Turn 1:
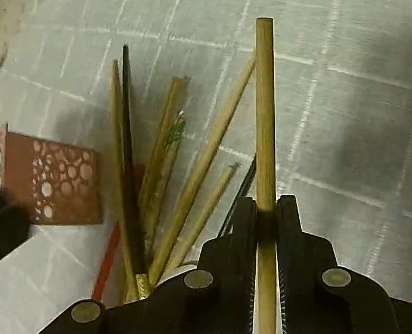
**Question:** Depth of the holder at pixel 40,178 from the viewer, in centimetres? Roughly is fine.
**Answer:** 27

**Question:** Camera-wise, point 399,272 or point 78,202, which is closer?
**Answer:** point 399,272

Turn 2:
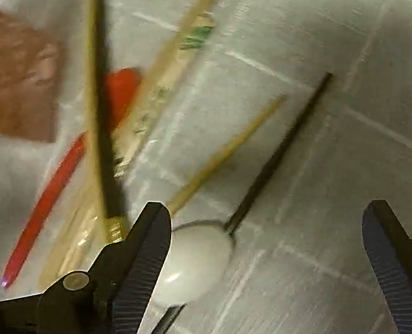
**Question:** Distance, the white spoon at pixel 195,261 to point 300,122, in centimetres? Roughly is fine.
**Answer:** 9

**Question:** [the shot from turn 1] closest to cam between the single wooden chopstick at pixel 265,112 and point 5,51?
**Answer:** single wooden chopstick at pixel 265,112

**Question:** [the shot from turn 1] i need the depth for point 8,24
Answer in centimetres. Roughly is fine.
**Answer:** 63

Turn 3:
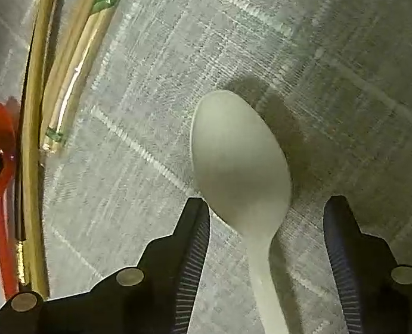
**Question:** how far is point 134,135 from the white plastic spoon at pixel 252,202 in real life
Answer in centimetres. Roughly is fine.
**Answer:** 6

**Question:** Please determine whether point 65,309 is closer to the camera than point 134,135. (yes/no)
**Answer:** Yes

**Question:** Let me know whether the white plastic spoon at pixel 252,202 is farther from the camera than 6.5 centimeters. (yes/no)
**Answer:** Yes

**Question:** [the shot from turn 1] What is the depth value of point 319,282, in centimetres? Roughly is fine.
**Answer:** 7

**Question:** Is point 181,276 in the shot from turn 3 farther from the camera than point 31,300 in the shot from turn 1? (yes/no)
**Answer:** No

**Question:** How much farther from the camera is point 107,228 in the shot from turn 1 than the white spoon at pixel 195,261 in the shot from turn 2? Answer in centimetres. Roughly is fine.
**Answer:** 12

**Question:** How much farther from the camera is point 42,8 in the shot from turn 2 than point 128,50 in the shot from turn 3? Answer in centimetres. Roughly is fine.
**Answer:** 9

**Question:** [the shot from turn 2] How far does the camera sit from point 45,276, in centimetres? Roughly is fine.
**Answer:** 22

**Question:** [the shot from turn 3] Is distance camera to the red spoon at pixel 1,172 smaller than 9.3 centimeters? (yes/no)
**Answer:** No

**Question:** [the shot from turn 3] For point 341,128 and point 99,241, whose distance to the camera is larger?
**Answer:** point 99,241

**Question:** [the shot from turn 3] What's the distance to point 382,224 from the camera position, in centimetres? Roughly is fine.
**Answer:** 12

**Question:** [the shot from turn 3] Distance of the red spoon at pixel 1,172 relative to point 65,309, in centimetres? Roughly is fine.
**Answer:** 14

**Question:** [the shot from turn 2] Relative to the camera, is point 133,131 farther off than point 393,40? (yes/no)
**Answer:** Yes

